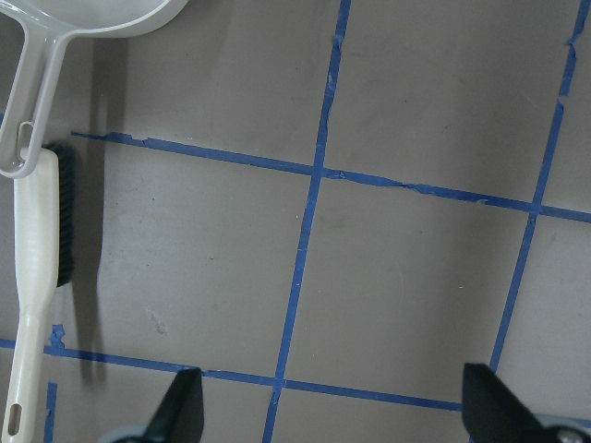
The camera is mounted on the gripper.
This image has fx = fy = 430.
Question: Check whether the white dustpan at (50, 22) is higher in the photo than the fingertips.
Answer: Yes.

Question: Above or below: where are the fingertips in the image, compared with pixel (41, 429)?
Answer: The fingertips appear above pixel (41, 429) in the image.

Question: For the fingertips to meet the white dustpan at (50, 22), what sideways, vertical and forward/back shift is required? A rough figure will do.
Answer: Relative to the gripper's fingertips, the white dustpan at (50, 22) is positioned 24cm to the left, 21cm up and 25cm forward.

